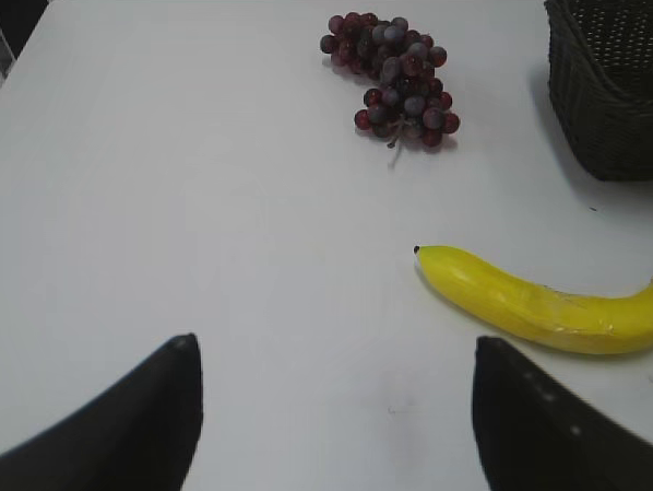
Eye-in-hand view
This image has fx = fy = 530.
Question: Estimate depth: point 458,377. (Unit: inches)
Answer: 14.3

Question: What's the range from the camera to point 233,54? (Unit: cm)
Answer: 56.5

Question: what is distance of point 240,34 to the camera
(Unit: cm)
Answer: 58.9

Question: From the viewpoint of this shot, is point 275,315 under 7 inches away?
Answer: no

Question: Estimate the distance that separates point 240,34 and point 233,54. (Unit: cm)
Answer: 3.9

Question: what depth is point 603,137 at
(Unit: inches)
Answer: 16.9

